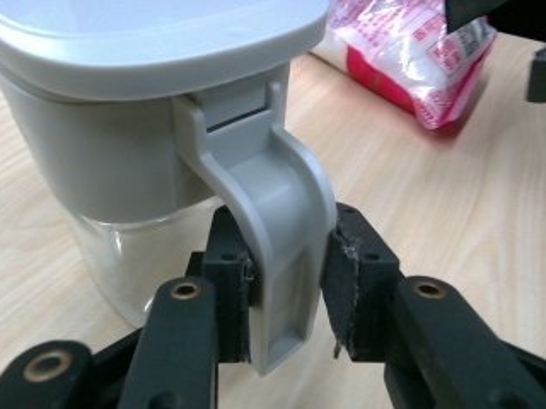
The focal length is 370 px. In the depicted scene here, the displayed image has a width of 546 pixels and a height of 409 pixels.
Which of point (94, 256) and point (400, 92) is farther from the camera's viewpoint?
point (400, 92)

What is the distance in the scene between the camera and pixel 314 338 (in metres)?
0.15

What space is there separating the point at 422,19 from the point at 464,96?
6.1 centimetres

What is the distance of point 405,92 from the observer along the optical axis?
25.7cm

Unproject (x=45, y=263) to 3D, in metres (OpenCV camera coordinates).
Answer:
(-0.101, 0.026, 0.158)

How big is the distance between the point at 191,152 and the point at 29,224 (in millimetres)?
139

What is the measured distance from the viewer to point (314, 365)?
0.461ft

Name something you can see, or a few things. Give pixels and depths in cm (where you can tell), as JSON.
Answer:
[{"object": "flat grey lid", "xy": [139, 29]}, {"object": "packet", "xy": [405, 51], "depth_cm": 25.7}, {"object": "curved grey handle", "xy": [277, 213]}]

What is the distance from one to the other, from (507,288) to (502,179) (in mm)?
83

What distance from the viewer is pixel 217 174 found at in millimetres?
76

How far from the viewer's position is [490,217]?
206 mm

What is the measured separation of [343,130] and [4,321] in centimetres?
21.1

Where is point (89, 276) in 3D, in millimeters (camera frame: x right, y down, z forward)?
(-79, 31, 156)

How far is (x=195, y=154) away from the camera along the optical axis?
0.250 ft

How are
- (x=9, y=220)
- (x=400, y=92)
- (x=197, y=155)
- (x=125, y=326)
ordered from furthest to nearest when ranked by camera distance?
(x=400, y=92) > (x=9, y=220) > (x=125, y=326) > (x=197, y=155)

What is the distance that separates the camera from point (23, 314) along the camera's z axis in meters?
0.14

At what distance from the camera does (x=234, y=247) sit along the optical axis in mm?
76
